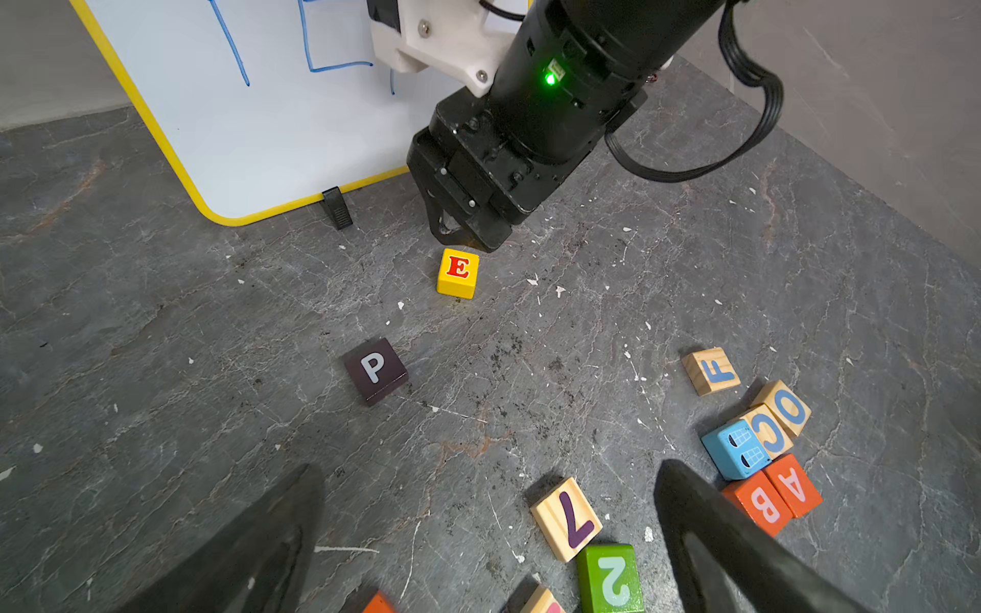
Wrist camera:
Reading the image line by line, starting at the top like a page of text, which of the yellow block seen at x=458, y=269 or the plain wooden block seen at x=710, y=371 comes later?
the plain wooden block
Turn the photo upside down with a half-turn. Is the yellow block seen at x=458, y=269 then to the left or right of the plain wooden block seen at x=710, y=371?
right
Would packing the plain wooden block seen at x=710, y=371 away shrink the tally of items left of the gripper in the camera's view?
no
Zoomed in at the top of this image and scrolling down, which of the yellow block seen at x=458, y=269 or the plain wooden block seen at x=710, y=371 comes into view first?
the yellow block
